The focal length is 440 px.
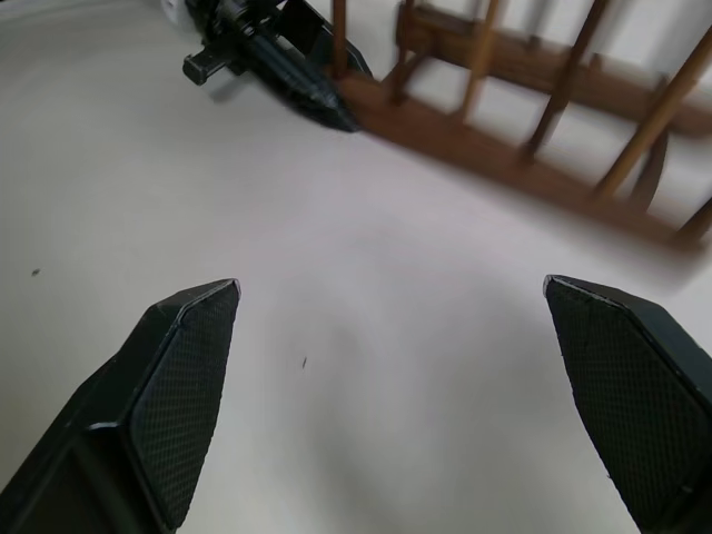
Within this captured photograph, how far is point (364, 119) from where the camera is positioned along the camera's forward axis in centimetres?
24.2

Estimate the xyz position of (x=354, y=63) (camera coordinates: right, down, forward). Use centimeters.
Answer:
(0.2, -11.5, 24.9)

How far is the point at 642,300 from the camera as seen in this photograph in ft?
0.248

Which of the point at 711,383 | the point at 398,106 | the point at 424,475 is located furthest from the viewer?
the point at 398,106

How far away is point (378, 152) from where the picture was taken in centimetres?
24.3

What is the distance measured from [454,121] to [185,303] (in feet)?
0.610

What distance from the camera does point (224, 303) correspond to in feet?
0.306

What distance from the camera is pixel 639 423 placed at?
68 mm

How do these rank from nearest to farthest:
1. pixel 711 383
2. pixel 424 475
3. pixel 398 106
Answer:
pixel 711 383 < pixel 424 475 < pixel 398 106

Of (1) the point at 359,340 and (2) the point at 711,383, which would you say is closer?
(2) the point at 711,383

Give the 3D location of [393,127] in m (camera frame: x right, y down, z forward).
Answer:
(0.023, -0.075, 0.236)

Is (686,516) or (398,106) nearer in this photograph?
(686,516)

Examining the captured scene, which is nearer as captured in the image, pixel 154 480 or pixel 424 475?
pixel 154 480

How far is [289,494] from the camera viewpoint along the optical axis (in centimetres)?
14.0

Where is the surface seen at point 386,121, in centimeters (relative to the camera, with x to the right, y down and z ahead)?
(1.9, -7.8, 23.5)

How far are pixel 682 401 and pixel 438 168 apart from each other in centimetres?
19.1

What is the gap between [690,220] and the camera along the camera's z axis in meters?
0.186

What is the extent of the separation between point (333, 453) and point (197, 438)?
0.269ft

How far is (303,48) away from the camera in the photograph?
25.4 centimetres

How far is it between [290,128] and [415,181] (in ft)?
0.264

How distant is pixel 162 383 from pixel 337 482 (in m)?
0.099

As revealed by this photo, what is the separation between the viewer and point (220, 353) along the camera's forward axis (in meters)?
0.090
